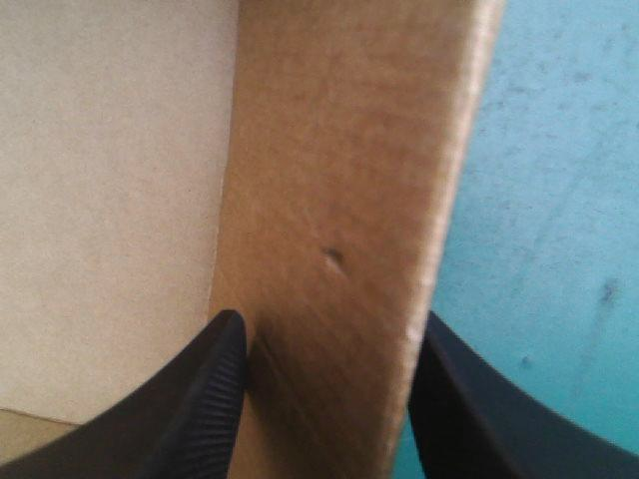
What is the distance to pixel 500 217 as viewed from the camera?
172 millimetres

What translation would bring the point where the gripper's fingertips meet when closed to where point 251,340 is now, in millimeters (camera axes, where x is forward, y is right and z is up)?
(11, -20, -2)

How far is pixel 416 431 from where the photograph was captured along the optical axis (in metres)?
0.110

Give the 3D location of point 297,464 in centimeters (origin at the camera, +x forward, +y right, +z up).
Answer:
(10.8, -0.5, -5.4)

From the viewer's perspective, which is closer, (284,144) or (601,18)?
(284,144)

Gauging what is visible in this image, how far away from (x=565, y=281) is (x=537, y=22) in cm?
8.8

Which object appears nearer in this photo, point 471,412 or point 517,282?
point 471,412

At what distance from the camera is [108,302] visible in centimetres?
18.8

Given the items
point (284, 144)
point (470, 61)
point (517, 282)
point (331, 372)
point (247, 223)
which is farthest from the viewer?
point (517, 282)

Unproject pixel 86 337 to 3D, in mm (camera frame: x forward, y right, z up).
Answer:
(192, -89, -47)

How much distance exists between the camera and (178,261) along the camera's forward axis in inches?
7.21

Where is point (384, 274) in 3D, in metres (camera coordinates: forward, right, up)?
(0.081, 0.011, -0.010)

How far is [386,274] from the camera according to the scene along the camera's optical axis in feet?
0.264

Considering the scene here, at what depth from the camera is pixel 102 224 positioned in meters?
0.182

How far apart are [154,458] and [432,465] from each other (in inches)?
2.35

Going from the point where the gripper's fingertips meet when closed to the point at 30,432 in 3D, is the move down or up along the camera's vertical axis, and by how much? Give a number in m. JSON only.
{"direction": "down", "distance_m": 0.055}

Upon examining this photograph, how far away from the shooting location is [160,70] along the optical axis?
0.559ft

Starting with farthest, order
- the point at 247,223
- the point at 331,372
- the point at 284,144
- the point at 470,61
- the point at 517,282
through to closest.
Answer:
the point at 517,282
the point at 247,223
the point at 284,144
the point at 331,372
the point at 470,61

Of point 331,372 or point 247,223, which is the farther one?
point 247,223

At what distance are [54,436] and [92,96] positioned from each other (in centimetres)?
13.4

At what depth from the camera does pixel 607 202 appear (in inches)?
6.63

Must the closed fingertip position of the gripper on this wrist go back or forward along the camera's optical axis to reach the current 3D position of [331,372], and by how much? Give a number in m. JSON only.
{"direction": "back", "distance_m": 0.027}

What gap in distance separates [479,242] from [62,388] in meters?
0.170

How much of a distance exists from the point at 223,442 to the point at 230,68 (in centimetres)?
11.8

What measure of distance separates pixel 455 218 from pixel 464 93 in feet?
0.359

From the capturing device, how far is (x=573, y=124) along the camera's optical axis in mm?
164

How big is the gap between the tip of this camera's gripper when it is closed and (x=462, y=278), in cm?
7.5
